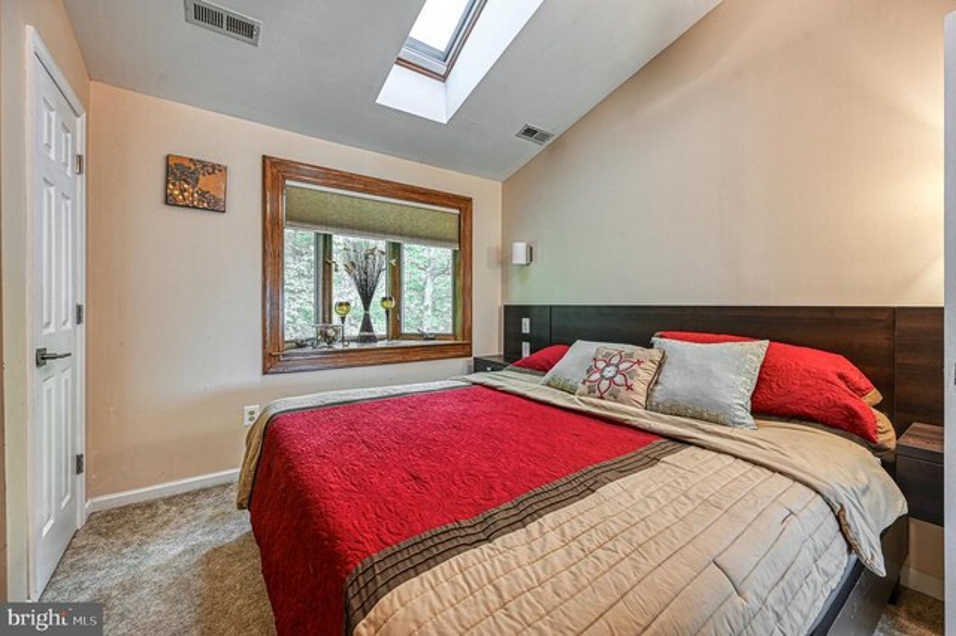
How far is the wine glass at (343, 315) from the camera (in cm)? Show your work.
Edge pixels: (343, 300), (343, 346)
Real size ≈ 36.2 cm
Size in pixels = 346 - 300 = 46 px
Focal length ≈ 390 px
Distance from the camera = focal length * real size / size in pixels = 390 * 36.2 / 46 = 306.9 cm
